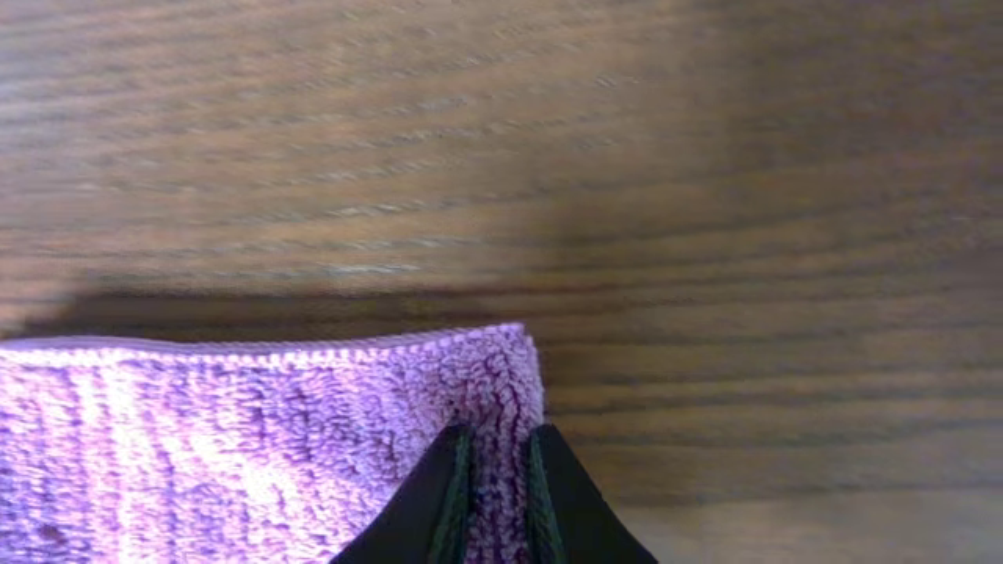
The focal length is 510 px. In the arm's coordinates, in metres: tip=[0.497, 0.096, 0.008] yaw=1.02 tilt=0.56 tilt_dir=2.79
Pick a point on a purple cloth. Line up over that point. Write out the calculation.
Purple cloth: at (196, 453)
Spot straight below the gripper: (495, 466)
Offset right in the image ≈ -0.068 m
Offset up in the image ≈ -0.002 m
Image right, in the arm's axes = (cos(yaw), sin(yaw)) = (cos(1.02), sin(1.02)) = (0.523, 0.852)
Image up, in the arm's axes = (-sin(yaw), cos(yaw)) = (-0.852, 0.523)
Move = offset right × image right + offset up × image up = -0.068 × (0.523, 0.852) + (-0.002) × (-0.852, 0.523) = (-0.034, -0.059) m
Target = tip + move = (0.497, 0.096) + (-0.034, -0.059) = (0.463, 0.037) m
Distance to move = √((-0.034)² + (-0.059)²) = 0.068 m
Already lined up (within 0.02 m)? 0.068 ≥ 0.02, so no
